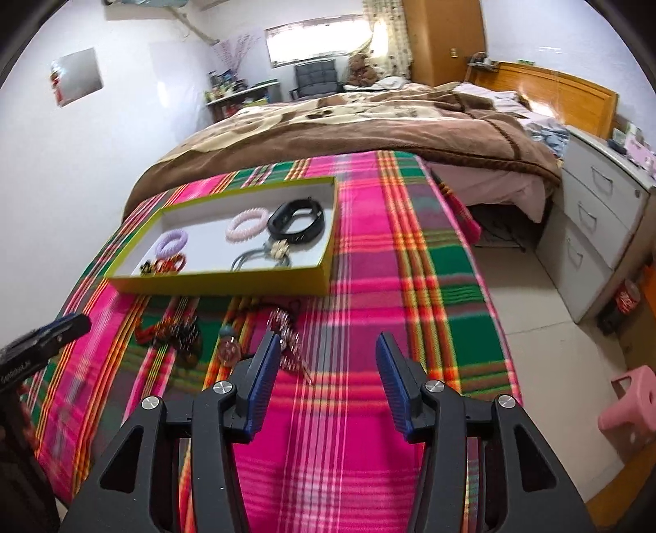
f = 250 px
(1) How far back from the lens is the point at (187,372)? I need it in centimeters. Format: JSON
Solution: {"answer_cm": 16.3}
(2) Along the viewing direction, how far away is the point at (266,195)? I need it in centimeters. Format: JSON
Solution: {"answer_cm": 29.6}
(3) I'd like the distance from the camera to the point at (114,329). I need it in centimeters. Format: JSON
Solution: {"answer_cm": 20.3}
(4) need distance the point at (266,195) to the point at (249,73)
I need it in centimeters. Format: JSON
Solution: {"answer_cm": 297.9}
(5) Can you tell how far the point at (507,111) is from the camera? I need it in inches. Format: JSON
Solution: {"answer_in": 32.6}
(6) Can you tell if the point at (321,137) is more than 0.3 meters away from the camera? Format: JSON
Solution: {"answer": true}
